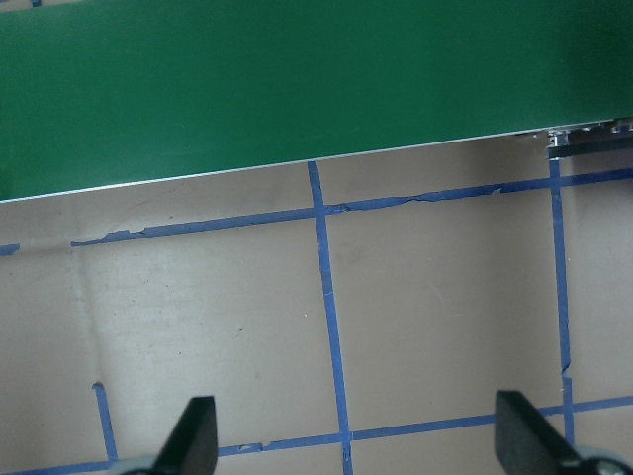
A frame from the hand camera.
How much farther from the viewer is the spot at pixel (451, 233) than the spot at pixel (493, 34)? Something like 9 cm.
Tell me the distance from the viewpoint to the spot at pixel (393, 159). 45 cm.
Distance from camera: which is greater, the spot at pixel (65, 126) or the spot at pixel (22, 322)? The spot at pixel (22, 322) lies farther out.
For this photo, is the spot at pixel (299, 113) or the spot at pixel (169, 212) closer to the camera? The spot at pixel (299, 113) is closest.
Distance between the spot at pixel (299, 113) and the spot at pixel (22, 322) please Around 35 cm.
